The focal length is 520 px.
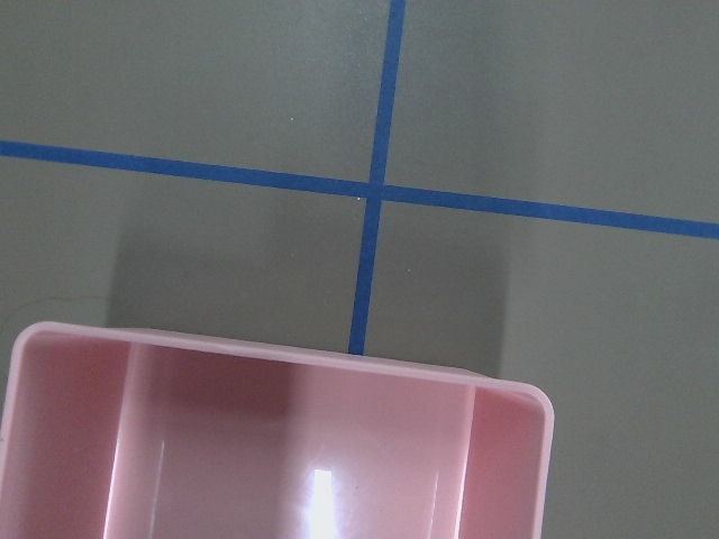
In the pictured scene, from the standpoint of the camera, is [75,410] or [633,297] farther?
[633,297]

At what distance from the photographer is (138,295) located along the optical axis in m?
0.336

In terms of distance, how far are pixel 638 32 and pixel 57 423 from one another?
0.423 m

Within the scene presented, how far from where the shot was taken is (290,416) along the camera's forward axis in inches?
13.03

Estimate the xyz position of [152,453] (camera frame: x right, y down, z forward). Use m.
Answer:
(-0.132, 0.118, 0.329)

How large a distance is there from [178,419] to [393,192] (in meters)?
0.201

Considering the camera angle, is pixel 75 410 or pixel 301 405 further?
pixel 301 405

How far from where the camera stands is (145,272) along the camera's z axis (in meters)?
0.337

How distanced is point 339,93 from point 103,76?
156 millimetres

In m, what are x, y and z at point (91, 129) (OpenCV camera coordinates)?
(-0.177, -0.091, 0.340)

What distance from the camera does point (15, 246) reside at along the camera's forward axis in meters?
0.337

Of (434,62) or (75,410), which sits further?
(434,62)

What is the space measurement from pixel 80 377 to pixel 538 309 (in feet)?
0.903

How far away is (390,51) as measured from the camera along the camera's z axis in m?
0.344

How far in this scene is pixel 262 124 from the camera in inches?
13.44

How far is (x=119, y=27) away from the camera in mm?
344

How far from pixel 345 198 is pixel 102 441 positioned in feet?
0.692

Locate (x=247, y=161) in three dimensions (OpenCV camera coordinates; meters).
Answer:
(-0.074, -0.070, 0.340)

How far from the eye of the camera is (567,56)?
34.5 cm

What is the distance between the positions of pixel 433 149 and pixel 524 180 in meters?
0.063

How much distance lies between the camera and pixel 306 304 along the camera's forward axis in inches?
13.25
